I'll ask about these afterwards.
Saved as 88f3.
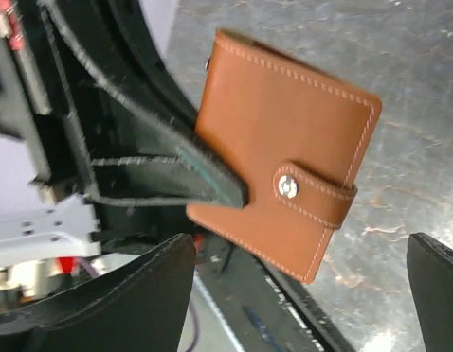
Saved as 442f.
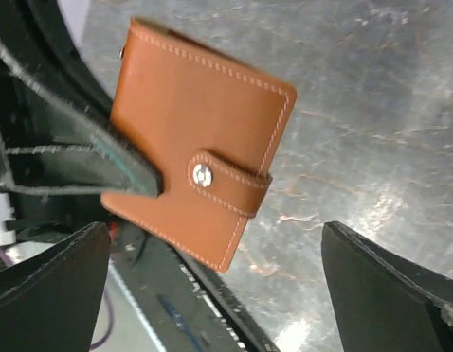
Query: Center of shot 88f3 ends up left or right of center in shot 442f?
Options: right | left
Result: left
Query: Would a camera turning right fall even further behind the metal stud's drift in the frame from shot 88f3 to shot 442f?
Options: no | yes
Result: yes
